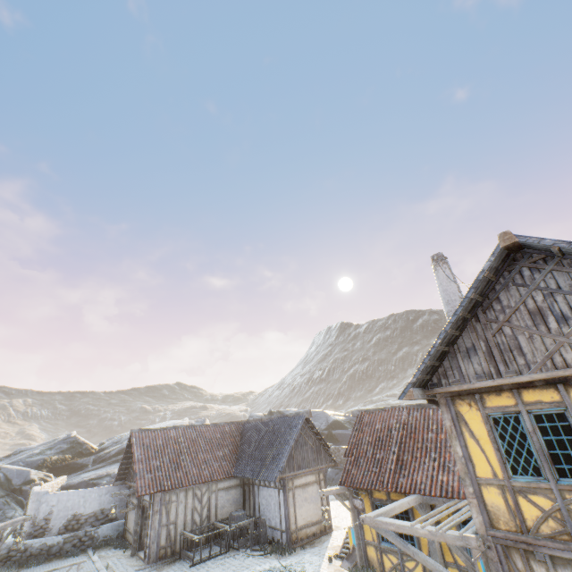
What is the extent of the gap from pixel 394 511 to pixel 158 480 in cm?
1264

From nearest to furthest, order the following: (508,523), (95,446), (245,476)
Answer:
(508,523) → (245,476) → (95,446)

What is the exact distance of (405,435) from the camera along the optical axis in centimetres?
1223

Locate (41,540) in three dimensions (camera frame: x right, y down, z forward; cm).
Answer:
(-1365, 1420, 1598)

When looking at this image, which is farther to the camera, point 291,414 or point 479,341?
point 291,414

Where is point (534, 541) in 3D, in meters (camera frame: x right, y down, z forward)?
(4.92, 5.06, 5.67)

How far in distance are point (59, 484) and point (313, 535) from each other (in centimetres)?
2365

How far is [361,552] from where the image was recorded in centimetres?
1145

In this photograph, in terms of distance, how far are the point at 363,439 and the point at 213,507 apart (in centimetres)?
979

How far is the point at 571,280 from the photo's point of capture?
5.87 m

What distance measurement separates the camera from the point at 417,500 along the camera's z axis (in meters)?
9.68

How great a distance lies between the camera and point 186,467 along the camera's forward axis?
656 inches

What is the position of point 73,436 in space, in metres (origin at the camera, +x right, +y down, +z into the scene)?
(-23.25, 16.50, 31.33)

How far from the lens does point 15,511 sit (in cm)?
2122

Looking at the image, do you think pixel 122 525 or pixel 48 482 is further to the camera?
pixel 48 482

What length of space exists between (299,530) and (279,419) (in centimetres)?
563

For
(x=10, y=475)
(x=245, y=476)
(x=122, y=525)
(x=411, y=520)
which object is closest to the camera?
(x=411, y=520)

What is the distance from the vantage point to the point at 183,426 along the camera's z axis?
19453 mm

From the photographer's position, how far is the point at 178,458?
17.1 metres

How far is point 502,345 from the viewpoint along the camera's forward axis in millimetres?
6543

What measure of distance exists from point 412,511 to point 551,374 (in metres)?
7.89

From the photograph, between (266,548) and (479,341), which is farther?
(266,548)

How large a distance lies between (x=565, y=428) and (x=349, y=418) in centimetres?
3343
